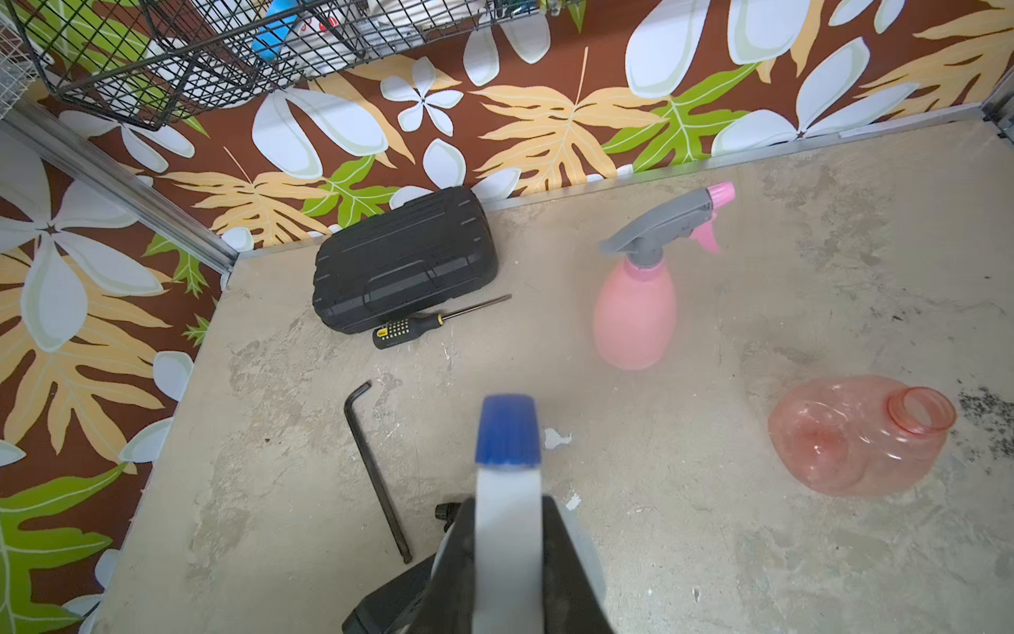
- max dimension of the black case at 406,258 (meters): 0.246
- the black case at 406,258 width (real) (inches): 5.5
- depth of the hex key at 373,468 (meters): 0.419
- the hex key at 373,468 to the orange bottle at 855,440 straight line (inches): 17.6
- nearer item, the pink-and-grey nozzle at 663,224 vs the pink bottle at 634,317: pink-and-grey nozzle
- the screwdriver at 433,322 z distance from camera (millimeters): 474
